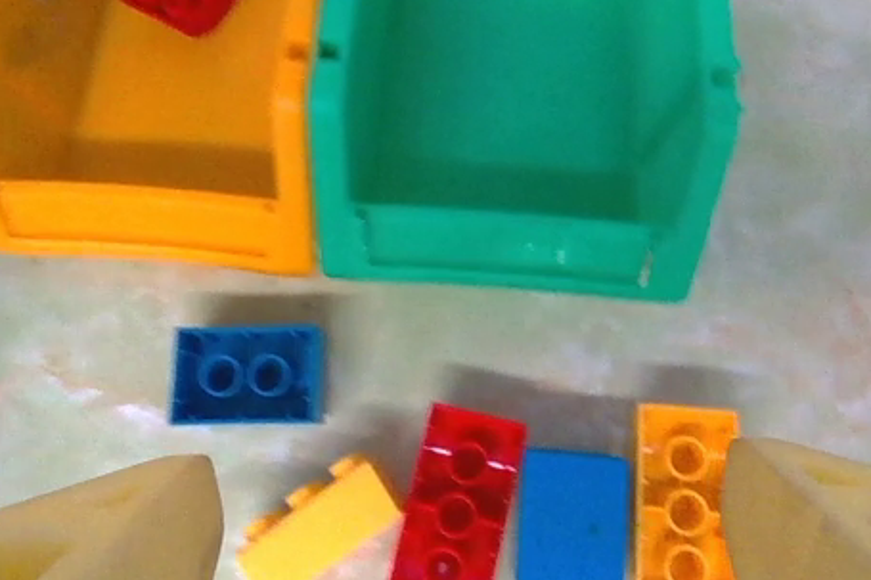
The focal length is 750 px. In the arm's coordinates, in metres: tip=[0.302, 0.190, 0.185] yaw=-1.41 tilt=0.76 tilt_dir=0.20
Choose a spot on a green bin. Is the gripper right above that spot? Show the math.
Green bin: at (508, 244)
Going straight down, the gripper lands at: (489, 459)
Offset right in the image ≈ 0.008 m
Offset up in the image ≈ 0.064 m
Image right, in the arm's axes = (cos(yaw), sin(yaw)) = (cos(-1.41), sin(-1.41)) = (0.160, -0.987)
Image up, in the arm's axes = (-sin(yaw), cos(yaw)) = (0.987, 0.160)
Move = offset right × image right + offset up × image up = 0.008 × (0.160, -0.987) + 0.064 × (0.987, 0.160) = (0.064, 0.002) m
Target = tip + move = (0.302, 0.190) + (0.064, 0.002) = (0.366, 0.192) m
Distance to move = √(0.064² + 0.002²) = 0.064 m
Lined up (within 0.02 m)? 0.064 ≥ 0.02, so no
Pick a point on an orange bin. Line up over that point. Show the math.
Orange bin: at (127, 219)
Going straight down, the gripper lands at: (489, 459)
Offset right in the image ≈ -0.115 m
Offset up in the image ≈ 0.075 m
Image right, in the arm's axes = (cos(yaw), sin(yaw)) = (cos(-1.41), sin(-1.41)) = (0.160, -0.987)
Image up, in the arm's axes = (-sin(yaw), cos(yaw)) = (0.987, 0.160)
Move = offset right × image right + offset up × image up = -0.115 × (0.160, -0.987) + 0.075 × (0.987, 0.160) = (0.056, 0.126) m
Target = tip + move = (0.302, 0.190) + (0.056, 0.126) = (0.358, 0.316) m
Distance to move = √(0.056² + 0.126²) = 0.138 m
Already lined up (within 0.02 m)? 0.138 ≥ 0.02, so no
